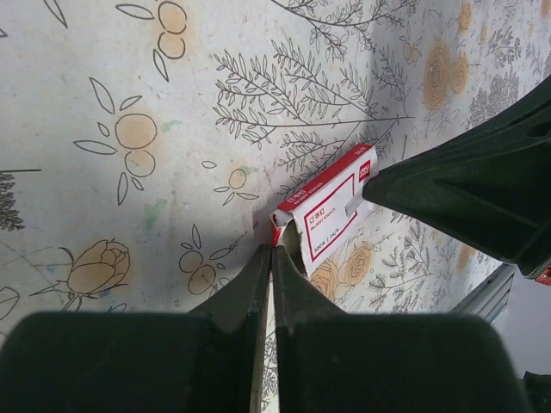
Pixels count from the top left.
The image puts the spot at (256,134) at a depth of 134 millimeters.
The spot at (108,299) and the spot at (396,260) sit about 203 millimeters from each other.
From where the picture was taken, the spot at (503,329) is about 631 millimeters away.
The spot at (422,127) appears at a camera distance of 233 millimeters.
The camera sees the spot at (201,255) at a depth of 129 millimeters.
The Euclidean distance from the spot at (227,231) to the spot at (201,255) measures 14 millimeters.
